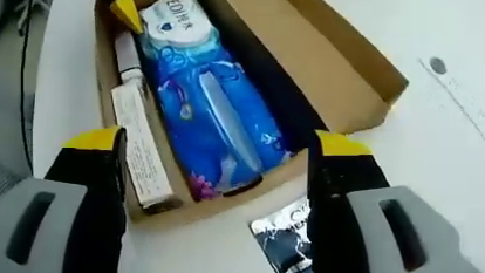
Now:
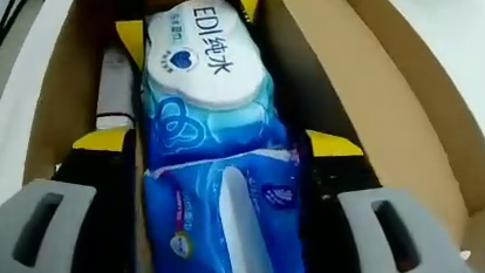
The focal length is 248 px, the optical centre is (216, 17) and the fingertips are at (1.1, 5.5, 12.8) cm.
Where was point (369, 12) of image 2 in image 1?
out of view
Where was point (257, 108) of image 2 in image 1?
[211, 43]
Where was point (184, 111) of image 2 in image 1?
[173, 51]
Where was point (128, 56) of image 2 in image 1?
[130, 38]
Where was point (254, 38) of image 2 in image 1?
[205, 11]
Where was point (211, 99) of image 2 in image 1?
[186, 40]
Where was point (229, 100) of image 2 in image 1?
[195, 40]
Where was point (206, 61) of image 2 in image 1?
[180, 25]
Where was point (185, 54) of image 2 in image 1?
[168, 24]
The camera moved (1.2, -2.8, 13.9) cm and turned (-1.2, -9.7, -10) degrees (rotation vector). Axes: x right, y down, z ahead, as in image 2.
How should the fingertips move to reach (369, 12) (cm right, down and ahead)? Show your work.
In image 1: out of view, so can't triangulate
Depth ≈ 24.5 cm
Right of the camera ≈ 17.5 cm
Down from the camera ≈ -0.5 cm
From the fingertips = (right, down, depth) - fingertips = (17.5, -0.5, 24.5) - (1.1, 5.5, 12.8) = (16.4, -6.0, 11.7) cm
Between the fingers? no
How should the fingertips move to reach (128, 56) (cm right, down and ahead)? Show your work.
In image 1: (130, 38)
Lens distortion: small
With the camera's turn undone = (130, 38) rotated by (1.2, 9.7, 10) degrees = (173, 21)
Shift in x = 173 - 128 = 45 px
Pixels from centre = 173 - 216 = -43 px
Depth = (focal length * move right - pixels from centre * move ahead) / shift = (248 * 1.2 - (-43) * 13.9) / 45 = (297.6 - (-597.7)) / 45 = 895.3 / 45 = 19.9 cm
Right of the camera ≈ -7.5 cm
Down from the camera ≈ 3.4 cm
From the fingertips = (right, down, depth) - fingertips = (-7.5, 3.4, 19.9) - (1.1, 5.5, 12.8) = (-8.6, -2.1, 7.1) cm
Between the fingers? no
